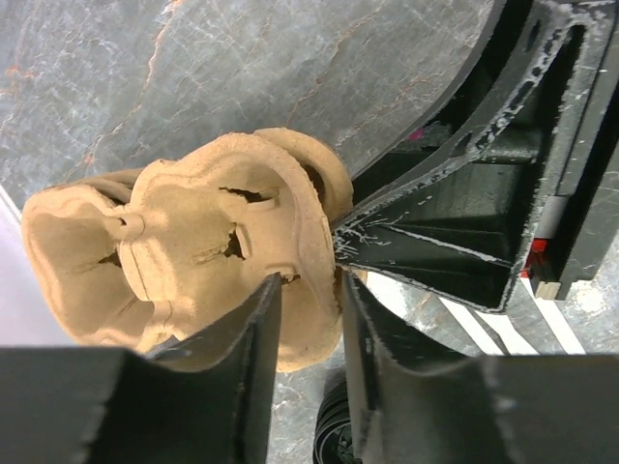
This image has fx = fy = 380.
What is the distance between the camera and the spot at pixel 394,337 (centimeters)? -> 8.6 centimeters.
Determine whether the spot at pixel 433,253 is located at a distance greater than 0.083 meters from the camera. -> Yes.
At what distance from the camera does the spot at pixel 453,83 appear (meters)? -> 0.162 meters.
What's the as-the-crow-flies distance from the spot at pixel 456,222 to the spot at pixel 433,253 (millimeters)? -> 17 millimeters.
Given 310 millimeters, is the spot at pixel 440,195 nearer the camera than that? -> Yes.
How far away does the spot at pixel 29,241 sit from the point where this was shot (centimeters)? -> 20.7 centimeters.
